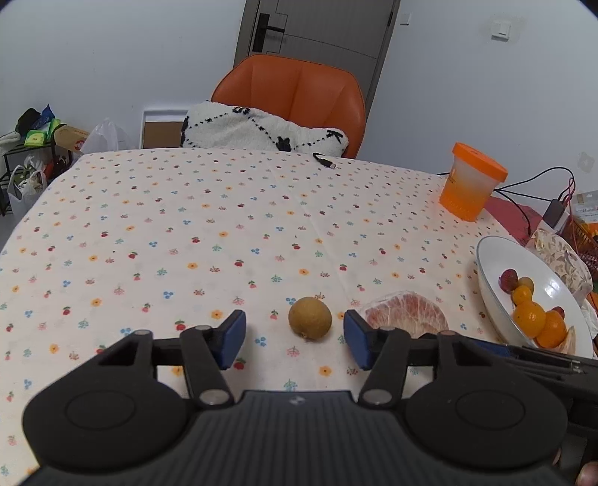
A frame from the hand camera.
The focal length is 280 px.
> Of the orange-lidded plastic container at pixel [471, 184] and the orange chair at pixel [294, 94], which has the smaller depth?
the orange-lidded plastic container
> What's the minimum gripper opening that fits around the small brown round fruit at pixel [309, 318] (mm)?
28 millimetres
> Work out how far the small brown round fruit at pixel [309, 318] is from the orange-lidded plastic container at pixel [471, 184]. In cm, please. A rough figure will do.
35 centimetres
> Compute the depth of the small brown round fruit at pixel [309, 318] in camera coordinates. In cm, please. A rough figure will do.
16 centimetres
